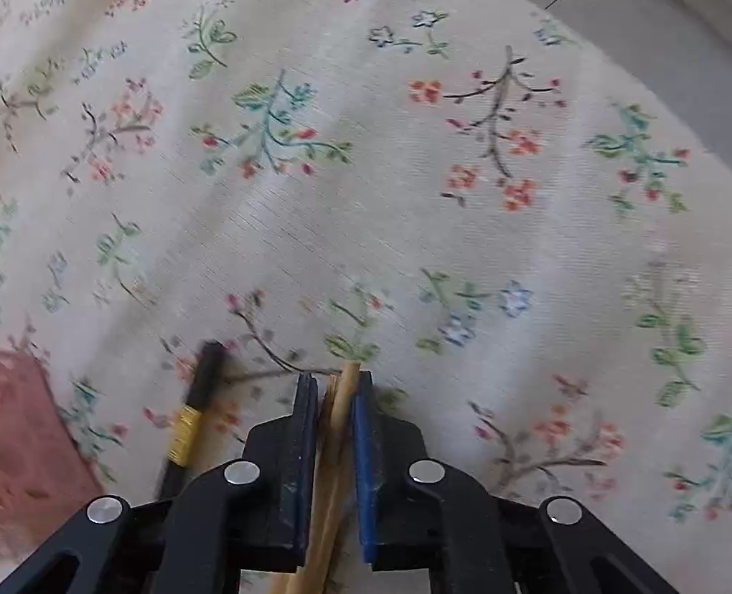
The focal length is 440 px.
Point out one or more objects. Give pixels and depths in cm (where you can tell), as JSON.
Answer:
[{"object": "floral tablecloth", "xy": [338, 155], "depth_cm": 13.5}, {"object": "gold band", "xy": [194, 413]}]

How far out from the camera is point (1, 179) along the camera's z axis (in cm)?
15.7

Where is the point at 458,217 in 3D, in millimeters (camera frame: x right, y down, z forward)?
(28, -23, 128)

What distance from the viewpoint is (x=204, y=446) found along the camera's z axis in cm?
12.9

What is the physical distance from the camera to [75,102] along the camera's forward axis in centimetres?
15.8

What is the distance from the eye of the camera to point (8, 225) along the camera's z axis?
154 millimetres

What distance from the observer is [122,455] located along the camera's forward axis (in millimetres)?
132

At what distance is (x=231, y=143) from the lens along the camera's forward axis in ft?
0.463

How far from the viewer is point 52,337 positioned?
0.469 ft

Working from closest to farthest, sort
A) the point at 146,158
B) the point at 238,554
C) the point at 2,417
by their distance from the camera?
the point at 238,554 < the point at 2,417 < the point at 146,158

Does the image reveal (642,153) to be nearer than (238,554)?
No

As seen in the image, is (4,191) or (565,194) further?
(4,191)

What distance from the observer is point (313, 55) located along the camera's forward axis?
0.465 ft

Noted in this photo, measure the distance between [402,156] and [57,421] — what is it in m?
0.159

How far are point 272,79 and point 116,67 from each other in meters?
0.083

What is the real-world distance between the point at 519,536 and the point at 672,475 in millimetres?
84

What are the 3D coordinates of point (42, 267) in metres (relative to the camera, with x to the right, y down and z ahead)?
(-0.134, -0.011, 0.148)
